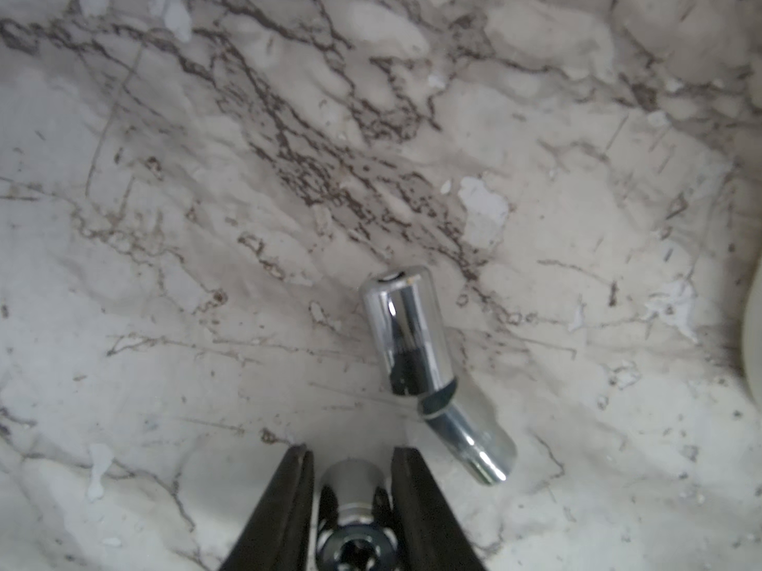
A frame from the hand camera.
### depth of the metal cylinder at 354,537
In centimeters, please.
7.3

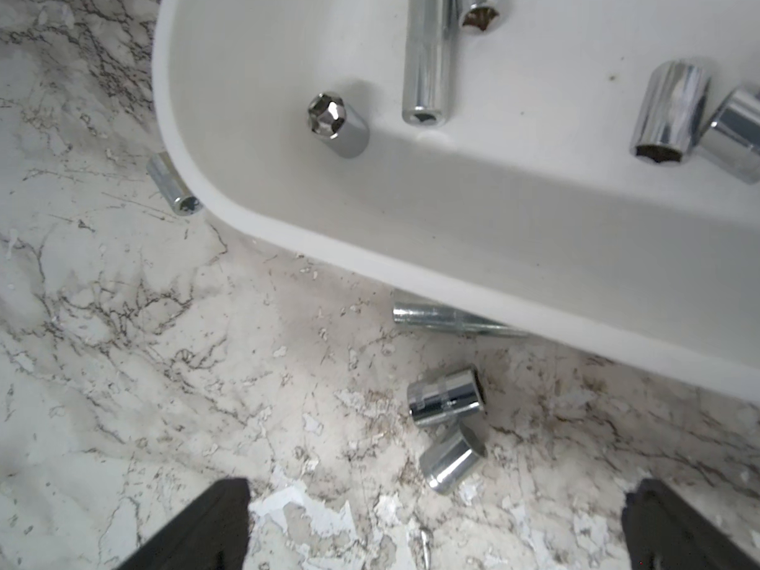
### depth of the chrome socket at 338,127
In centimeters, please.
15.0

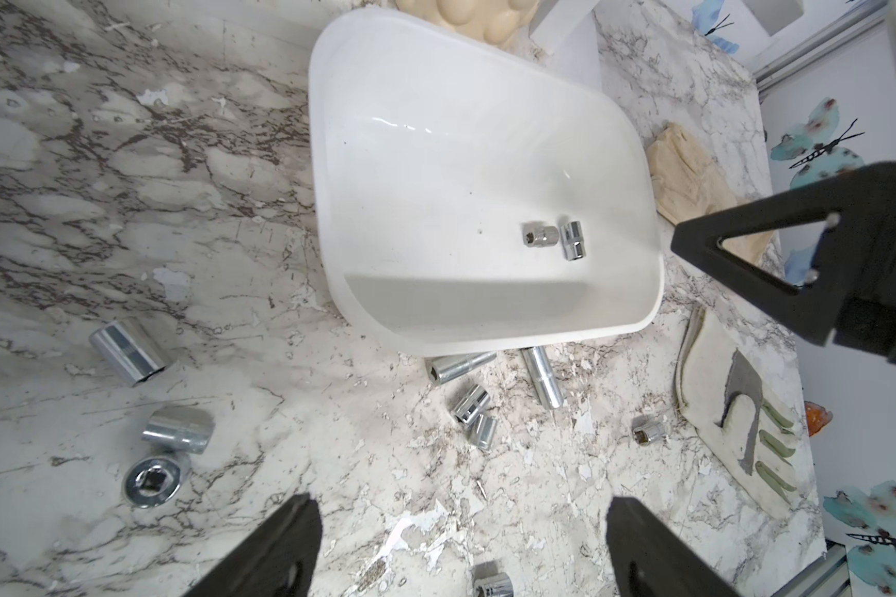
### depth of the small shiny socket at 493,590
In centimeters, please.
22.2

